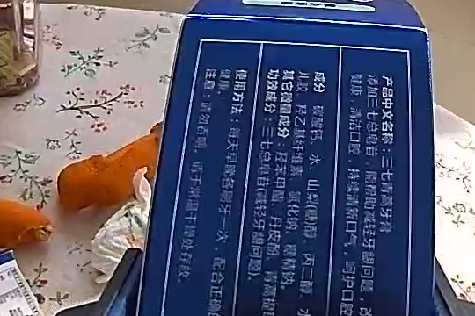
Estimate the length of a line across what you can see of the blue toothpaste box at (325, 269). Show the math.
Physical size: about 5.5 cm
Edges: (145, 256), (433, 278)
Size in the image = sqrt((433 - 145)^2 + (278 - 256)^2) = 289 px
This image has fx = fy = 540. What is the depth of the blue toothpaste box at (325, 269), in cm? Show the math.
Depth = focal length * physical size / size in the image = 540 * 5.5 / 289 = 10.3 cm
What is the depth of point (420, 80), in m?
0.107
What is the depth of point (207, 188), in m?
0.104
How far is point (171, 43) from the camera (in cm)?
44.0
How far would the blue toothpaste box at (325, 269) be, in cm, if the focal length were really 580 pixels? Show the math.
Depth = focal length * physical size / size in the image = 580 * 5.5 / 289 = 11.0 cm
